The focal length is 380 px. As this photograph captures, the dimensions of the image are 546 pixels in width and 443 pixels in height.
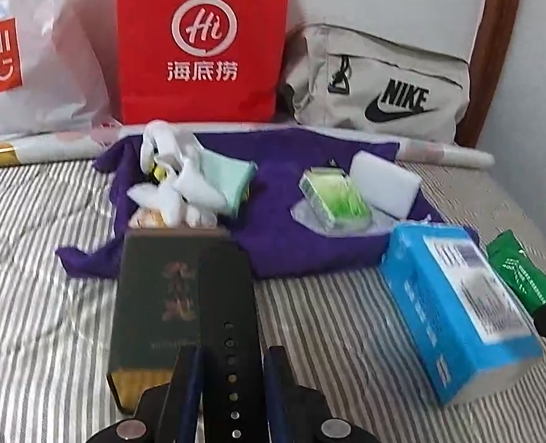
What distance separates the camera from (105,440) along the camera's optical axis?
6.6cm

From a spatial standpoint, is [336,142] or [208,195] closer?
[208,195]

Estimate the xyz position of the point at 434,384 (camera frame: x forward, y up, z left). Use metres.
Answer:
(0.260, -0.124, -0.131)

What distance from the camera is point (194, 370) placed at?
10.0cm

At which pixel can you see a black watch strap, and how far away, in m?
[234, 326], 0.127 m

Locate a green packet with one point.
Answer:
(336, 200)

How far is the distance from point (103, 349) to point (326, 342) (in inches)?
6.73

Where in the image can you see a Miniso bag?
(9, 37)

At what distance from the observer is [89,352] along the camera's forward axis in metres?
0.24

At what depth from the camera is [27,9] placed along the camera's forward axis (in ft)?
1.05

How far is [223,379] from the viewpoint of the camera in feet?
0.37

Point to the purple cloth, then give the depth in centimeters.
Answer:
(281,240), 31.3 centimeters

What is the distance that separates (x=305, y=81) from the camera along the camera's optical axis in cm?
55.4

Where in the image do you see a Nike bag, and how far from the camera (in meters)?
[379,92], 0.542 meters

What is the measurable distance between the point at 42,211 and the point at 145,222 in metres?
0.14

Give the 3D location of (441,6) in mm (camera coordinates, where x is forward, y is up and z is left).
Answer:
(630, 444, -352)

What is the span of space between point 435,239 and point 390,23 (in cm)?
51.5

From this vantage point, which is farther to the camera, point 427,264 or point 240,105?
point 240,105

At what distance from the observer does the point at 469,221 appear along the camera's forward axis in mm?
479

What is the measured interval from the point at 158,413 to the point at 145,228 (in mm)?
196

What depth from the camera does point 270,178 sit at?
1.482 feet

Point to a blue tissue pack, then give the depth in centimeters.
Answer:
(453, 314), 25.1 centimeters

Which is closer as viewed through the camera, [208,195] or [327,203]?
[208,195]
